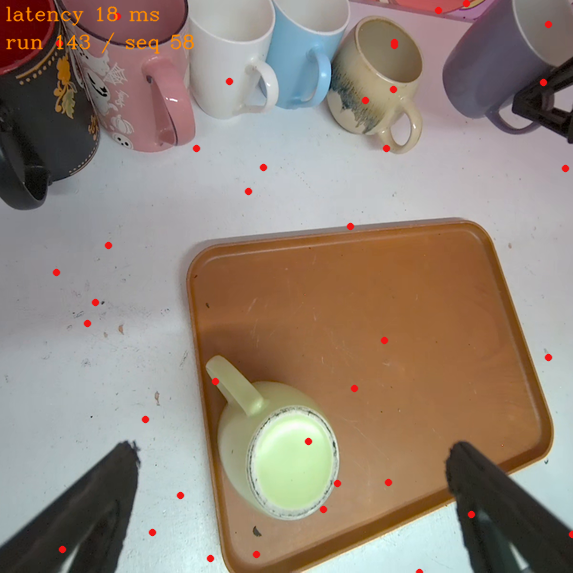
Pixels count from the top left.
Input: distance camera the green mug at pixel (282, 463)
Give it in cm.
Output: 18.9 cm
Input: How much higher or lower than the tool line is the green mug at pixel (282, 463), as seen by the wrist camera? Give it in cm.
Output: 8.7 cm down
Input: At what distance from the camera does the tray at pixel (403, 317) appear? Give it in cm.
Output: 35.7 cm
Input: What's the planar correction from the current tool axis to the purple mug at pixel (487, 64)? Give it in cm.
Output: 18.7 cm right and 12.3 cm up
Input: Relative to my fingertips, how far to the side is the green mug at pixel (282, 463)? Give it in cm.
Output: 0.6 cm left
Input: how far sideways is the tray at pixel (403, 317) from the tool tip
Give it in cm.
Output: 12.5 cm right
